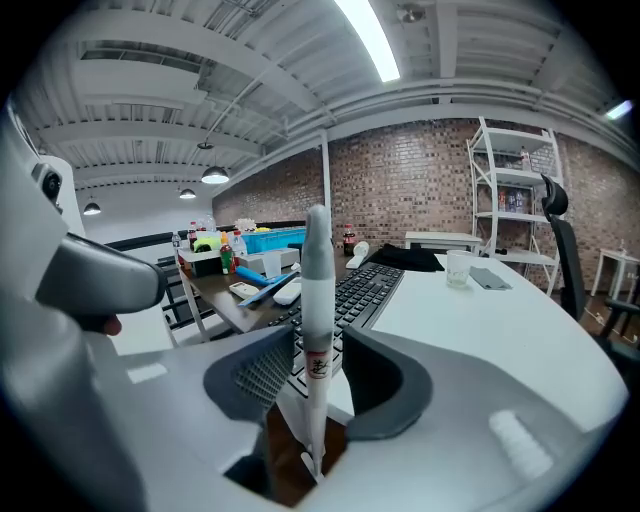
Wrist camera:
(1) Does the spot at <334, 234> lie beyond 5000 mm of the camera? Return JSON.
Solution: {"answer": false}
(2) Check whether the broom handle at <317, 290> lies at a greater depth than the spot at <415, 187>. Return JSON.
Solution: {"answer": false}
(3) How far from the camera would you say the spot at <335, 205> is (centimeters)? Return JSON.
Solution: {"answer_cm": 240.8}
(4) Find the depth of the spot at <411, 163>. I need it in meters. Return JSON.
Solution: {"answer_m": 1.715}
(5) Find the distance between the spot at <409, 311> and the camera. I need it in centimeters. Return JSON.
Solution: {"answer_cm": 25.5}
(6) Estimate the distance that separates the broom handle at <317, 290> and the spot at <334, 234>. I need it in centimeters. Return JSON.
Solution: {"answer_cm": 245.8}
